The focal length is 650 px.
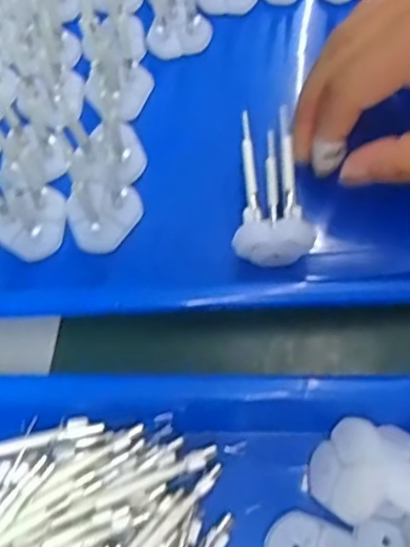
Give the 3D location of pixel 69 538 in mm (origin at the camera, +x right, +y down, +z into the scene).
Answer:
(-51, 97, 276)

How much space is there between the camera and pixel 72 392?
0.295 meters

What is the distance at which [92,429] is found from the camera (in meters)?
0.297

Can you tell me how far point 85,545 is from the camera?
27.7cm

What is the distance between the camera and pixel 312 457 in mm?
296

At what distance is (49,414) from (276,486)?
3.96 inches

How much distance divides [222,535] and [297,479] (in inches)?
1.46

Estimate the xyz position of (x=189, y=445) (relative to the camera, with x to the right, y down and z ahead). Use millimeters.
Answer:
(-6, 70, 300)

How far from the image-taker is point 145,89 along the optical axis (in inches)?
14.12

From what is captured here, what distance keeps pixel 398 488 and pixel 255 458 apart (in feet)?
0.197

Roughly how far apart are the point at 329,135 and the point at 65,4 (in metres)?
0.190

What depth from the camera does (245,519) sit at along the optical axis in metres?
0.293

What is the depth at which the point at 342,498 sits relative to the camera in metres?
0.276

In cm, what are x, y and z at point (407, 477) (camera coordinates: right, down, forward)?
(8.0, 7.7, 27.4)

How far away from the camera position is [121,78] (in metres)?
0.350

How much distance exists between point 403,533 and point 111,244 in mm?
177

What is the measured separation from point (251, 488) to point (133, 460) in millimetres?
51

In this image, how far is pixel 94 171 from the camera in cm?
33.3
